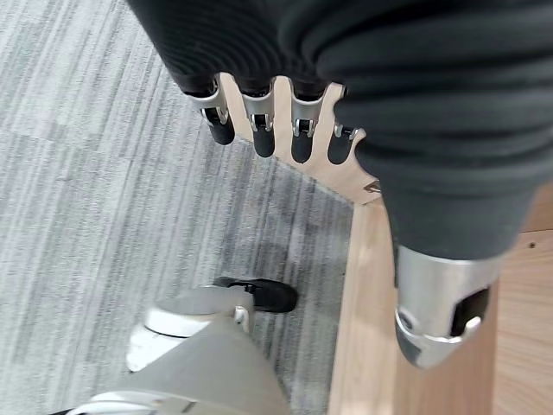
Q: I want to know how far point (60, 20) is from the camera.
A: 60.8 centimeters
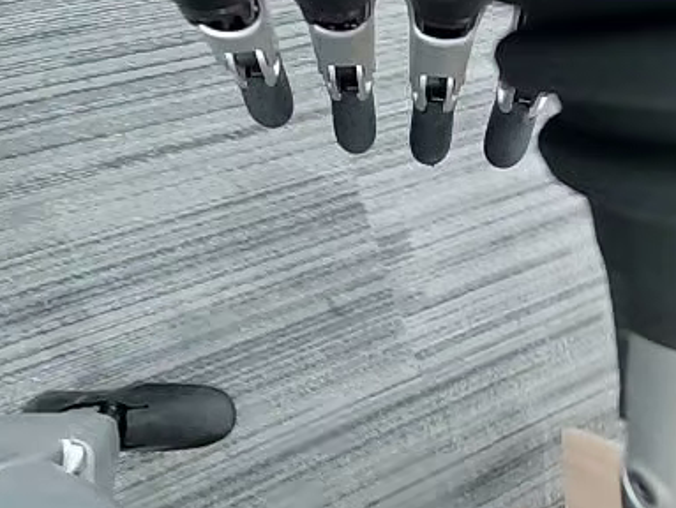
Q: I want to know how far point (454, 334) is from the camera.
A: 65.4 centimeters
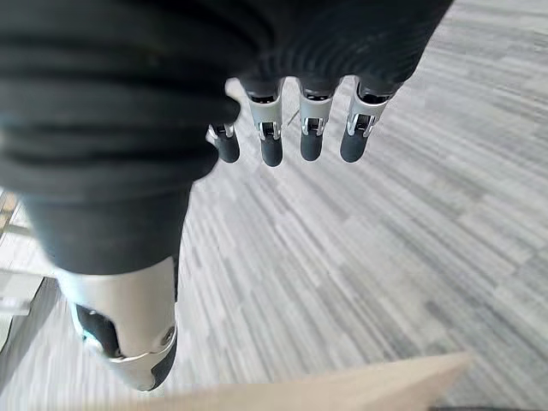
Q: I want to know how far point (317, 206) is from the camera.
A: 90.1 centimeters
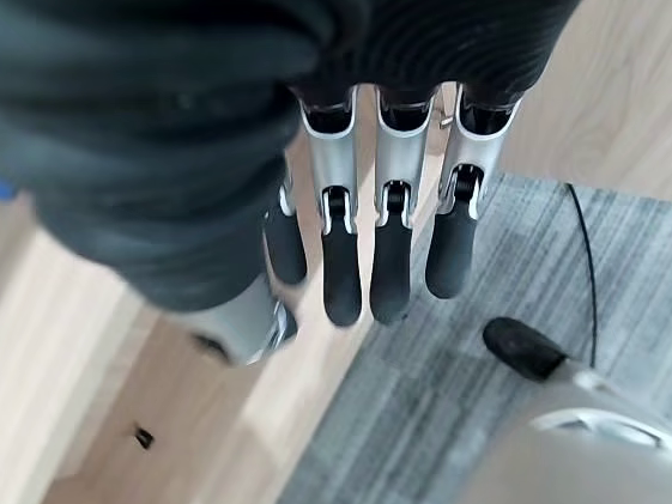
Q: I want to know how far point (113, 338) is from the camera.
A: 24.6 centimeters
